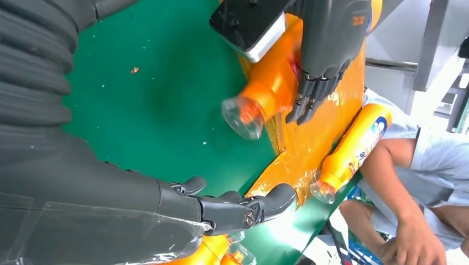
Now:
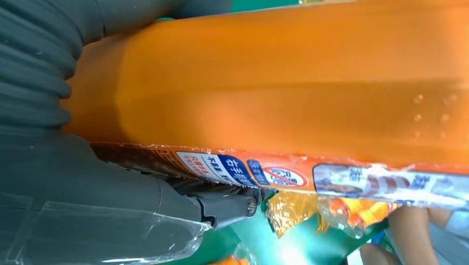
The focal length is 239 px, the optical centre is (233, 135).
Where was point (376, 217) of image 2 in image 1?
[343, 180]
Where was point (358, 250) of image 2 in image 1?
[337, 209]
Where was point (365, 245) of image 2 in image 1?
[342, 203]
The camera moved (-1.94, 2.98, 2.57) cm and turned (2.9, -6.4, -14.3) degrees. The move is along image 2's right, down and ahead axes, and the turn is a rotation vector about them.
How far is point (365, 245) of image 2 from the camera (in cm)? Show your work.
Match in image 1: (342, 203)
Lens distortion: small
With the camera's turn undone = (342, 203) rotated by (-2.9, 6.4, 14.3) degrees = (354, 251)
Shift in x = 354 - 365 = -11 px
Pixels from centre = 354 - 233 = 121 px
Depth = (focal length × move right - pixels from centre × move ahead) / shift = (239 × (-1.94) - 121 × 2.57) / (-11) = (-463.66 - 310.97) / (-11) = -774.63 / (-11) = 70.4 cm
